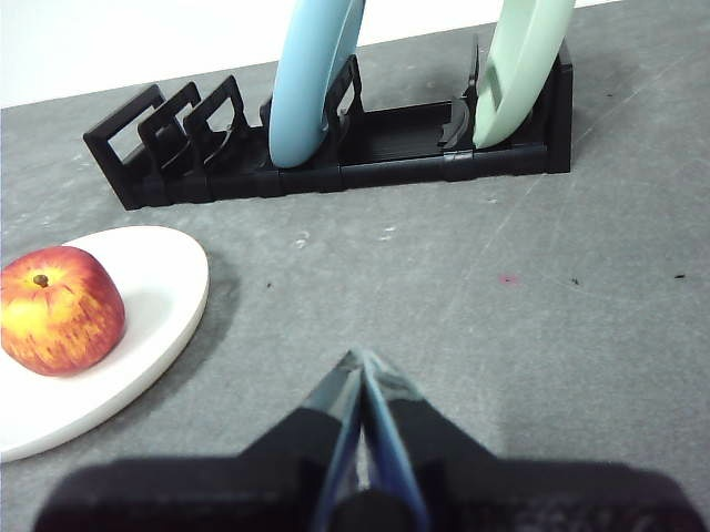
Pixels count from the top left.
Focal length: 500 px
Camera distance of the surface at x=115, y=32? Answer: 0.782 m
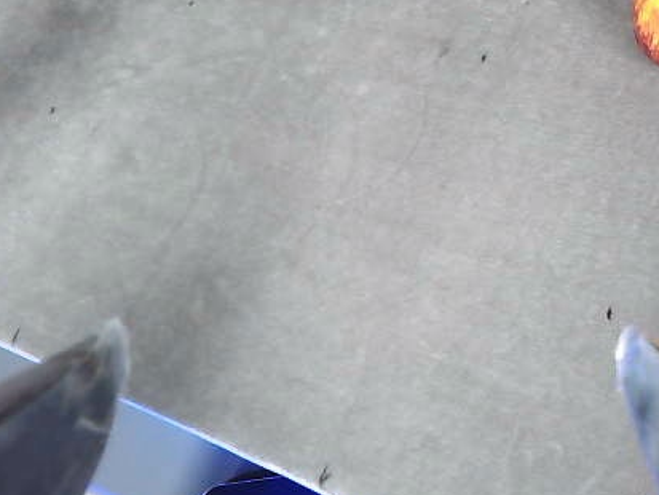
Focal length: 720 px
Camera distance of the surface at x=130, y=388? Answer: 0.422 m
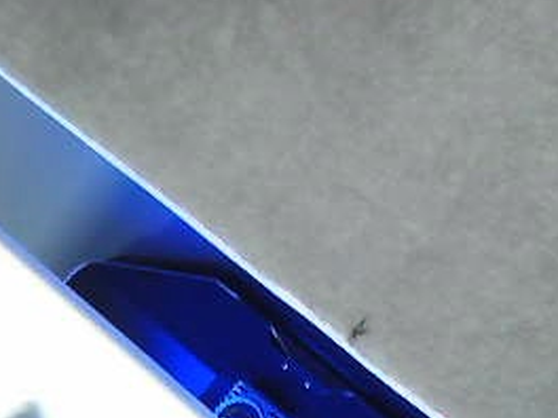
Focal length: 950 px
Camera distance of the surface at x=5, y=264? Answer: 0.367 m
